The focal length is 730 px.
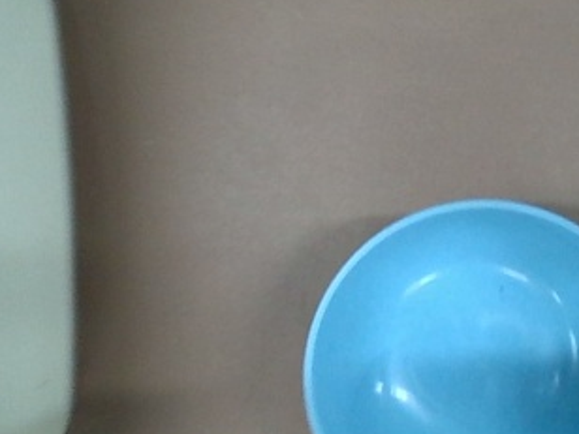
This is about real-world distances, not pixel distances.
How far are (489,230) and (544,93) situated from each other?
0.07 metres

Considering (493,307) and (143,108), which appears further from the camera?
(143,108)

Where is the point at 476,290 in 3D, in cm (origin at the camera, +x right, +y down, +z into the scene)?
(8.1, 3.2, 30.7)

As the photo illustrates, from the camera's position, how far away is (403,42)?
0.33 metres

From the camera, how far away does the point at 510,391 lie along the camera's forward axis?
306 millimetres

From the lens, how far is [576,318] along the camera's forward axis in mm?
292

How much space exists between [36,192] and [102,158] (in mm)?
58

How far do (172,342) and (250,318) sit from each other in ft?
0.13

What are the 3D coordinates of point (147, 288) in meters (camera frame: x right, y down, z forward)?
(-0.065, 0.034, 0.346)

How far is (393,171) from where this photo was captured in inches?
12.90

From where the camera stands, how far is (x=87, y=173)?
350mm

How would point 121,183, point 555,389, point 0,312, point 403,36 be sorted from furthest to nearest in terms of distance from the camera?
point 121,183 > point 403,36 > point 555,389 > point 0,312

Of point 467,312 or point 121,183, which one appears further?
point 121,183

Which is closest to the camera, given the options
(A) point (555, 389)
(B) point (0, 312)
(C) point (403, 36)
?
(B) point (0, 312)

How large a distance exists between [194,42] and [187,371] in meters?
0.15

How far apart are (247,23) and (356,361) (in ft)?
0.52

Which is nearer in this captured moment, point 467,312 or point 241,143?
point 467,312

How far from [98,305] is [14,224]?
83 mm

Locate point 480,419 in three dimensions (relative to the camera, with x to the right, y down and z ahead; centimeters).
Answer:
(8.3, 8.9, 30.7)

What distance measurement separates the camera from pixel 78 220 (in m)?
0.35

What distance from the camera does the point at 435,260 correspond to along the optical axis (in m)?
0.30

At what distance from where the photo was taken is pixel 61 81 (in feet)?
1.06

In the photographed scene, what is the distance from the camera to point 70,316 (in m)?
0.32
